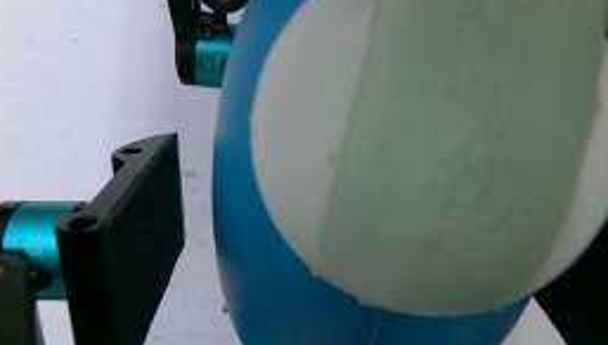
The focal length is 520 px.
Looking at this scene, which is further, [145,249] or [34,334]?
[145,249]

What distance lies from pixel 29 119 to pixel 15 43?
0.058 metres

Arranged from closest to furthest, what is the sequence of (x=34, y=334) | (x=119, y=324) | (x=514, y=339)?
(x=34, y=334) → (x=119, y=324) → (x=514, y=339)

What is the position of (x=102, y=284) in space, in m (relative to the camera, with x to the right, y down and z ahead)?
(-0.030, 0.017, 0.077)

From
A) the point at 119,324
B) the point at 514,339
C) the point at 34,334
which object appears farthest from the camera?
the point at 514,339

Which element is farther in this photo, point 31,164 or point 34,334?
point 31,164

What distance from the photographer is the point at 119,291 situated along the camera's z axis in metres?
0.080

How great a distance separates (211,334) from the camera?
38.3 cm

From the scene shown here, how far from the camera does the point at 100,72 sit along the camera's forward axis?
377 mm

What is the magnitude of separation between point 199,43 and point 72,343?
1.160ft

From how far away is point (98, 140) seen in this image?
1.245ft

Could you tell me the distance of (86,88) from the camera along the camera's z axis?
378 millimetres

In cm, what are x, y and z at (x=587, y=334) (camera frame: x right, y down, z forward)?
(4.7, 2.7, 8.6)

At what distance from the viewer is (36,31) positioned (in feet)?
1.239

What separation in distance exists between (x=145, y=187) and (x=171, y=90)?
298 millimetres

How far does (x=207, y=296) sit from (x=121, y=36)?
7.97 inches

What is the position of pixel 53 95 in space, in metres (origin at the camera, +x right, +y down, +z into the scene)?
(-0.188, -0.058, 0.380)

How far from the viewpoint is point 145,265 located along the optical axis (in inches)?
3.59

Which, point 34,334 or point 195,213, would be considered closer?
point 34,334

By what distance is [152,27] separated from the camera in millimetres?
373

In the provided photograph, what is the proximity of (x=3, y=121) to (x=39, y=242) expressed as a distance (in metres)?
0.361

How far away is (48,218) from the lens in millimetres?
81

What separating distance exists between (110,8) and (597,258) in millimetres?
373
